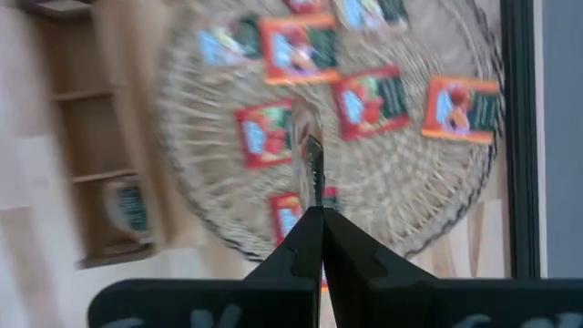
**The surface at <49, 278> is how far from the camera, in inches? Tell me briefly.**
Measured from the camera, the surface at <49, 278> is 13.2 inches away.

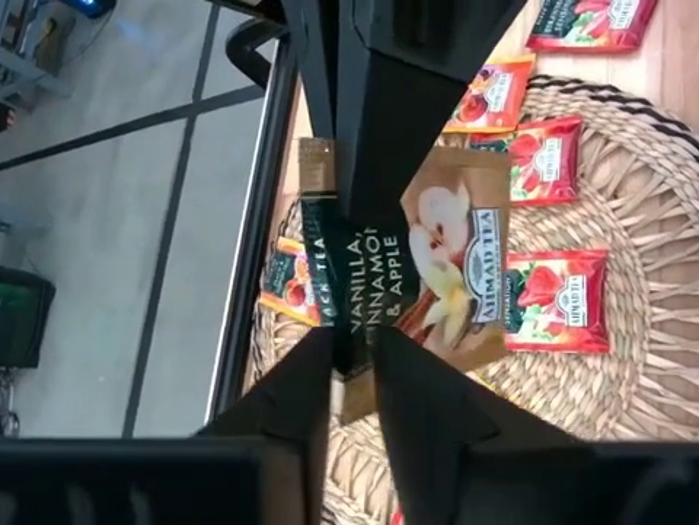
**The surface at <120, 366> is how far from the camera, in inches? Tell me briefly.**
Measured from the camera, the surface at <120, 366> is 78.2 inches away.

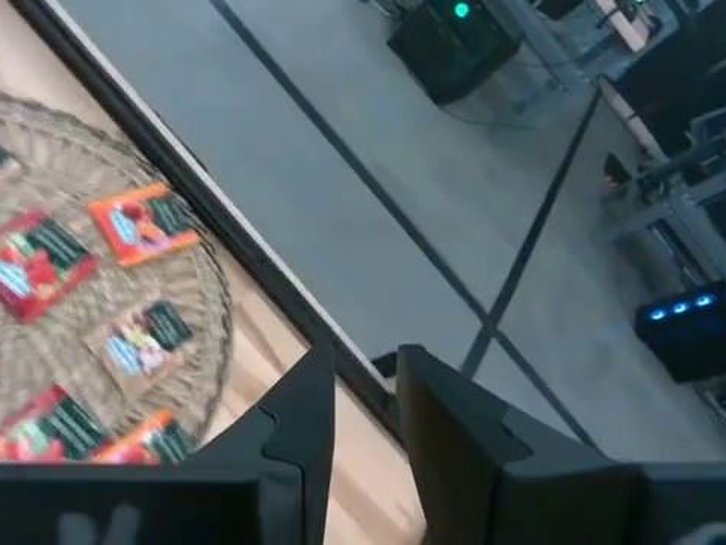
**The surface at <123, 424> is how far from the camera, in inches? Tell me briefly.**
Measured from the camera, the surface at <123, 424> is 13.8 inches away.

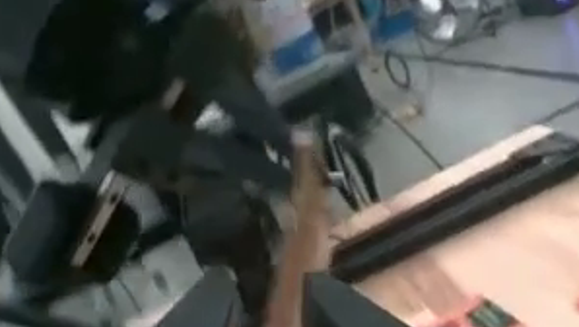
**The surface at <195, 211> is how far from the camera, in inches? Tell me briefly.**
Measured from the camera, the surface at <195, 211> is 25.6 inches away.

